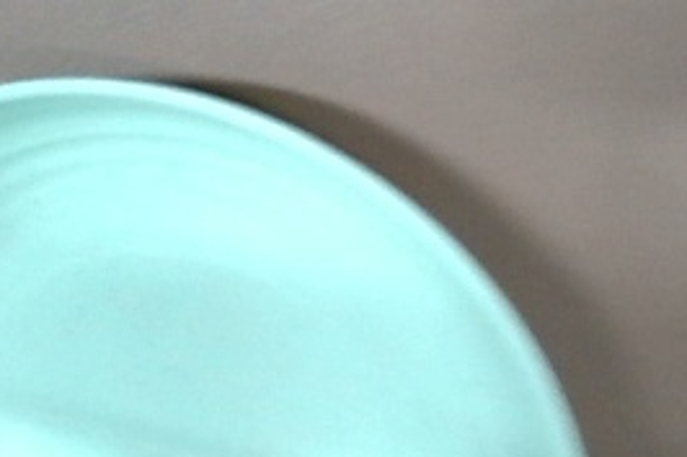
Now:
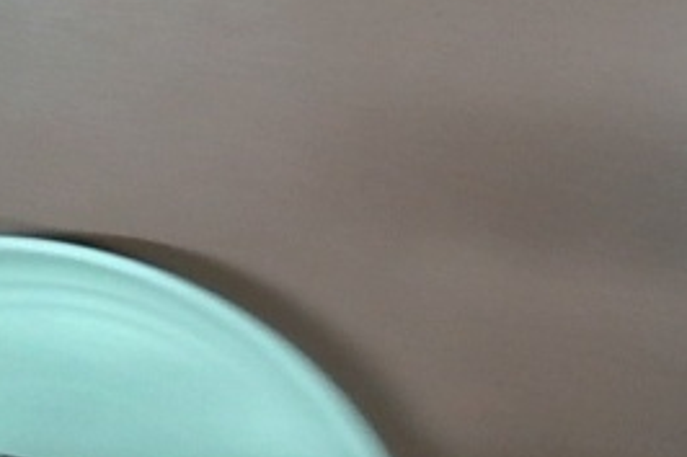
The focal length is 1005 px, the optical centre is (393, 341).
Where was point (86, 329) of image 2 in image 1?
[214, 195]
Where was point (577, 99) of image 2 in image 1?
out of view
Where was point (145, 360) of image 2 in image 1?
[279, 235]
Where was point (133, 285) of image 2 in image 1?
[262, 146]
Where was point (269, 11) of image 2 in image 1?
out of view
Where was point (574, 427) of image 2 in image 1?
out of view
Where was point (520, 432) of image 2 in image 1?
out of view
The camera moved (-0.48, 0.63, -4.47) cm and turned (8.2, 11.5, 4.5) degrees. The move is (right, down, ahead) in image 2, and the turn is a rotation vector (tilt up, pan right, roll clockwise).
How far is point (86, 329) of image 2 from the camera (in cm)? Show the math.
Match in image 1: (214, 195)
Lens distortion: small
Corrected for the turn = (214, 195) rotated by (-8.2, -11.5, -4.5) degrees = (-8, 359)
Parallax in x = -8 − 86 = -94 px
Pixels from centre = -8 − 393 = -401 px
Depth = (focal length × move right − pixels from centre × move ahead) / parallax = (1005 × (-0.48) − (-401) × (-4.47)) / (-94) = (-482.4 − 1792.47) / (-94) = -2274.87 / (-94) = 24.2 cm
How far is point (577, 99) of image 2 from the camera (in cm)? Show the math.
Match in image 1: out of view, so can't triangulate
Depth by eye ≈ 23.7 cm
